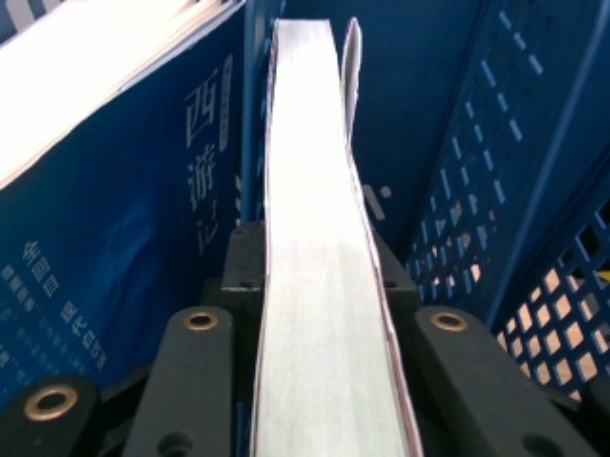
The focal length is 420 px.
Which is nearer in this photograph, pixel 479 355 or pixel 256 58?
pixel 479 355

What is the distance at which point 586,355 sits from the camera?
0.232 meters

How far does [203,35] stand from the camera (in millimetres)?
133

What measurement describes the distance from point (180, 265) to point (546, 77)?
0.479 ft

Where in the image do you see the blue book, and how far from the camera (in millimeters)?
(100,248), 114 millimeters

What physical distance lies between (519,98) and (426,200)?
0.102 metres

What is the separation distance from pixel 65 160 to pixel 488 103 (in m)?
0.146

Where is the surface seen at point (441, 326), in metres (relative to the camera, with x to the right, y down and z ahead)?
(0.024, 0.017, 0.075)

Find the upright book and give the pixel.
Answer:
[321,286]

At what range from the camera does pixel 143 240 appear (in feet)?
0.458

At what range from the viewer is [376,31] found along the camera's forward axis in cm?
18.5

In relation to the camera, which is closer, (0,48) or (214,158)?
(0,48)

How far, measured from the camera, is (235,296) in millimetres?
80

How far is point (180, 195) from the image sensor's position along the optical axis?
0.528 ft

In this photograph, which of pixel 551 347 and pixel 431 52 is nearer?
pixel 431 52

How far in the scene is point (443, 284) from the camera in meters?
0.192

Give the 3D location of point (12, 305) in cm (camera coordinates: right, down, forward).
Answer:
(-6.4, 1.7, 8.4)

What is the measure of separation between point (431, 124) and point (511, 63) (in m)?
0.069

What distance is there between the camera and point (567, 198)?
0.791 ft
